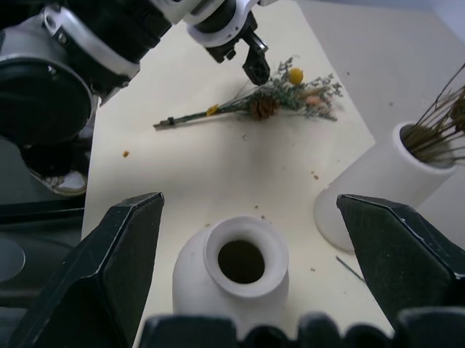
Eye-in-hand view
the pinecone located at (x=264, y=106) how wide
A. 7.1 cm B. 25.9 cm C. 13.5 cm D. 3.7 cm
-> D
